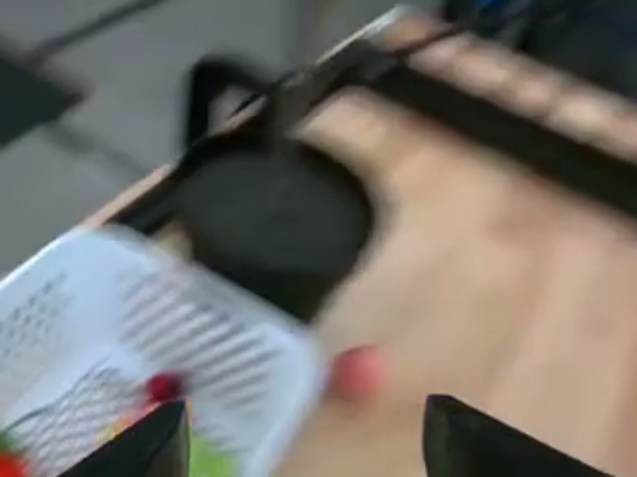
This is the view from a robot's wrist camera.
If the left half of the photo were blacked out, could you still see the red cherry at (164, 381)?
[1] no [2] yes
1
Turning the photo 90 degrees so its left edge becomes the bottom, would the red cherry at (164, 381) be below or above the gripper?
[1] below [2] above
1
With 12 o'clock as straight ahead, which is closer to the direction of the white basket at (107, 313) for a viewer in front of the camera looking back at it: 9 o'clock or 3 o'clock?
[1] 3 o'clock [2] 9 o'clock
1
